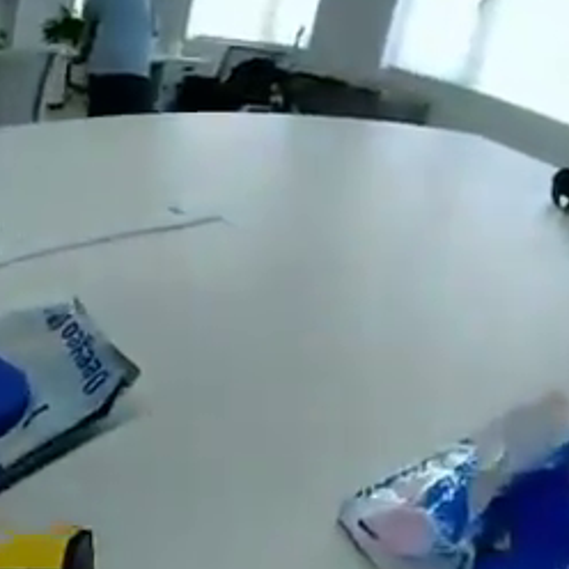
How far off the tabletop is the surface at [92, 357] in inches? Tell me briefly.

The surface at [92, 357] is 0.8 in above the tabletop.

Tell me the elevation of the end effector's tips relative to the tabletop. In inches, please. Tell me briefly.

The fingertips are 3.0 in off the tabletop.

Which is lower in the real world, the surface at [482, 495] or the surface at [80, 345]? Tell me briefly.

The one that's lower is the surface at [80, 345].

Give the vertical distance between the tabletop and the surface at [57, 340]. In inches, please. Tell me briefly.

Relative to the tabletop, the height of the surface at [57, 340] is 0.6 in.

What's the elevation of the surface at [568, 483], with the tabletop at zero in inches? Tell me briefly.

The surface at [568, 483] is 0.8 in above the tabletop.

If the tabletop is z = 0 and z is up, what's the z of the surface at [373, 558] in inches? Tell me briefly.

The surface at [373, 558] is 0.0 in above the tabletop.

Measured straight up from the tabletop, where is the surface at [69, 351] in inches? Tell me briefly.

Relative to the tabletop, the height of the surface at [69, 351] is 0.6 in.

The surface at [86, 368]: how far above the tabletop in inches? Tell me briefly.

The surface at [86, 368] is 0.7 in above the tabletop.

